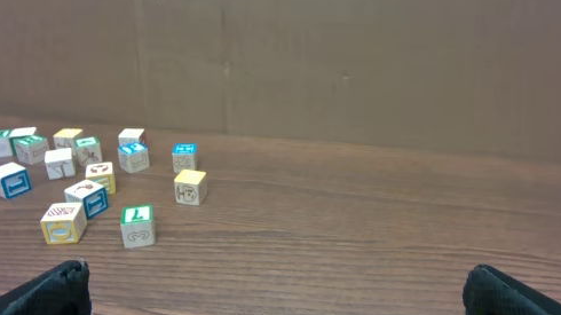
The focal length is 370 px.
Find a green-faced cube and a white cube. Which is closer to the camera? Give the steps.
Green-faced cube: at (136, 220), depth ≈ 36.8 cm
White cube: at (57, 158), depth ≈ 47.8 cm
Depths: 36.8 < 47.8
Closer to the camera: green-faced cube
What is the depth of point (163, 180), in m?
0.500
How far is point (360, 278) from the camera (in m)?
0.352
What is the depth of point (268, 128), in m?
0.641
